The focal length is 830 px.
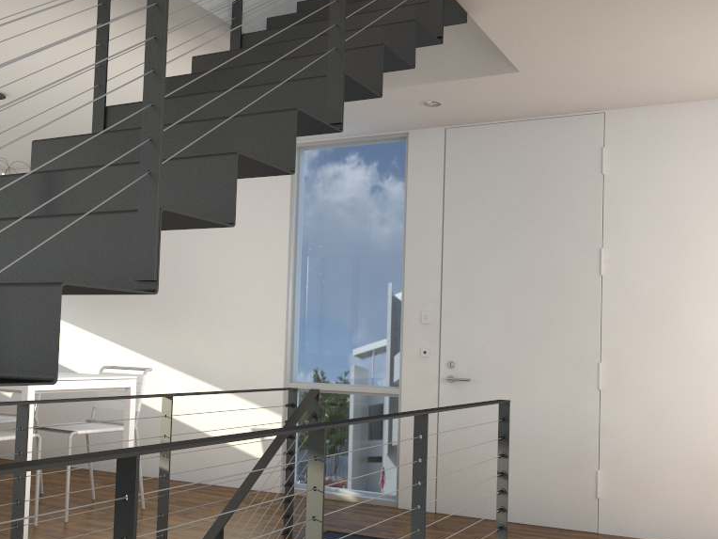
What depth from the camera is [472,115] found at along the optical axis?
461 cm

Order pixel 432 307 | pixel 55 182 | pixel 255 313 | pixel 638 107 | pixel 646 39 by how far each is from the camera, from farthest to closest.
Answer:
pixel 255 313, pixel 432 307, pixel 638 107, pixel 646 39, pixel 55 182

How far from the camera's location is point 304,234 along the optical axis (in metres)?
5.28

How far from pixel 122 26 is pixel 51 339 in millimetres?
2413

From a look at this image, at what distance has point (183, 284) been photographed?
558cm

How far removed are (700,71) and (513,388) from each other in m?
1.82

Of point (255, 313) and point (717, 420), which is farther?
point (255, 313)

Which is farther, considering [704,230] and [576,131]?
[576,131]

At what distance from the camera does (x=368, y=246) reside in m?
5.06

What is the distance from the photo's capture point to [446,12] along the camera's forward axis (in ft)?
10.3

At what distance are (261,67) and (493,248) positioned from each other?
2.24 m

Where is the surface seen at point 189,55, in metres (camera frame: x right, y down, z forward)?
(-0.76, -0.96, 3.78)

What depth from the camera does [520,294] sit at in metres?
4.54

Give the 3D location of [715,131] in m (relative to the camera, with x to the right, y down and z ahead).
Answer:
(1.77, -0.68, 4.19)

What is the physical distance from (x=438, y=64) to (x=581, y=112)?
0.91 metres

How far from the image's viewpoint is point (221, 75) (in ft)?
9.25

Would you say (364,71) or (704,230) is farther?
(704,230)

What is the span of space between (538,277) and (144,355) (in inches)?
108

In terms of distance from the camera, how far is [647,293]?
167 inches

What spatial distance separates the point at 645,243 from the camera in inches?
169

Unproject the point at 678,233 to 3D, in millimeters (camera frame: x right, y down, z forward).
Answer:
(1601, -177, 4219)

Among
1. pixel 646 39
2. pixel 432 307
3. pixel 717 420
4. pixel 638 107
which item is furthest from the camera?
pixel 432 307

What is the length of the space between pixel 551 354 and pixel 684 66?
5.13 feet
